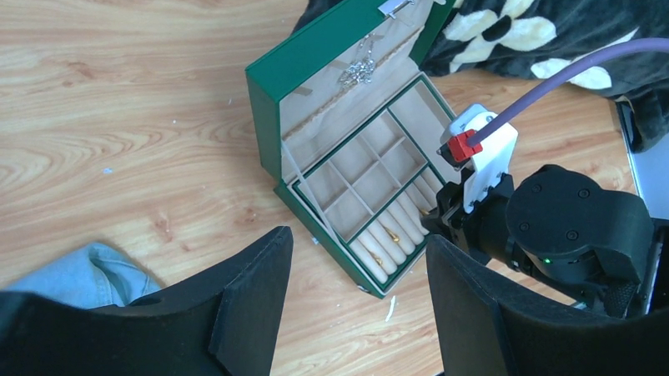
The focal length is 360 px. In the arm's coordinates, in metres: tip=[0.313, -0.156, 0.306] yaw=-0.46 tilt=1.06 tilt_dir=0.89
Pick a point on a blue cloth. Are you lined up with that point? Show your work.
Blue cloth: at (92, 278)
Where the gripper would land, going straight down: (270, 242)
Error right in the picture: about -0.162 m
Error up in the picture: about -0.037 m
Picture right, in the arm's axes = (cos(yaw), sin(yaw)) = (cos(-0.46), sin(-0.46)) = (0.896, -0.444)
Picture up, in the arm's axes = (-sin(yaw), cos(yaw)) = (0.444, 0.896)
Move = error right * picture right + error up * picture up = -0.162 * (0.896, -0.444) + (-0.037) * (0.444, 0.896) = (-0.162, 0.039) m
Goal = tip + move = (0.313, -0.156) + (-0.162, 0.039) = (0.151, -0.117) m
Distance to move = sqrt((-0.162)^2 + 0.039^2) = 0.167 m
Lined up (within 0.02 m)? 0.167 >= 0.02, so no
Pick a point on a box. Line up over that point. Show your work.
Box: at (354, 115)
Where the gripper would land, going straight down: (270, 242)
Error right in the picture: about 0.077 m
Error up in the picture: about 0.144 m
Picture right, in the arm's axes = (cos(yaw), sin(yaw)) = (cos(-0.46), sin(-0.46)) = (0.896, -0.444)
Picture up, in the arm's axes = (-sin(yaw), cos(yaw)) = (0.444, 0.896)
Move = error right * picture right + error up * picture up = 0.077 * (0.896, -0.444) + 0.144 * (0.444, 0.896) = (0.133, 0.095) m
Goal = tip + move = (0.313, -0.156) + (0.133, 0.095) = (0.446, -0.061) m
Distance to move = sqrt(0.133^2 + 0.095^2) = 0.163 m
Lined up to begin with (within 0.02 m)? 0.163 >= 0.02, so no
